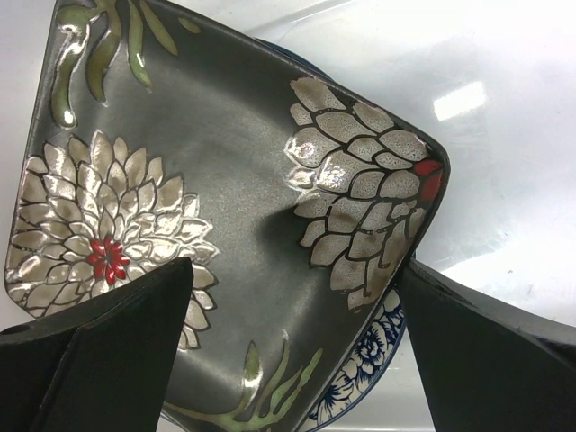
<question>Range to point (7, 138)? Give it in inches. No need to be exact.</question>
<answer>Depth: 10 inches.</answer>
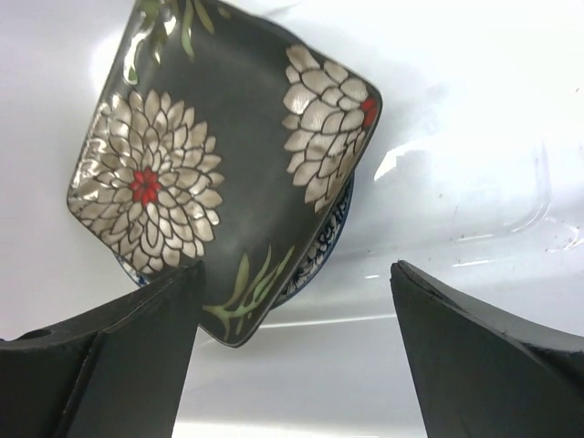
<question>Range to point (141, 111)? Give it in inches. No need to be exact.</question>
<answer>Depth: 11 inches.</answer>
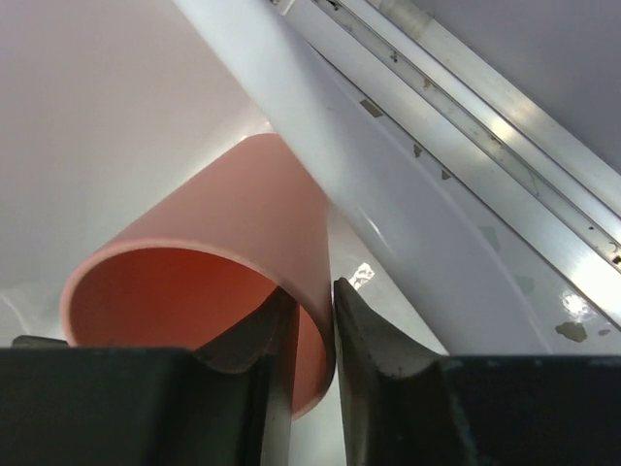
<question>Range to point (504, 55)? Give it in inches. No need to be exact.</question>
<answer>Depth: 8 inches.</answer>
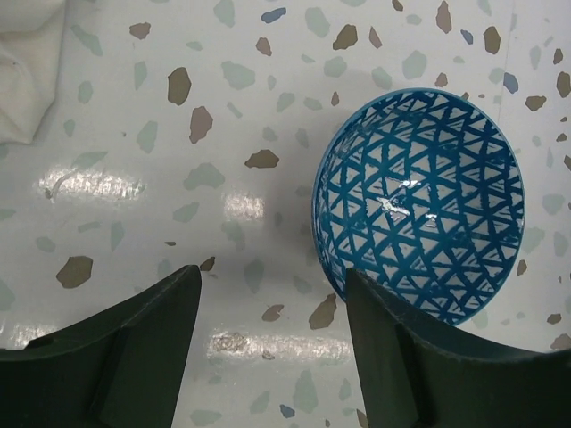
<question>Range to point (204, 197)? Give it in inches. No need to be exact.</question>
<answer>Depth: 8 inches.</answer>
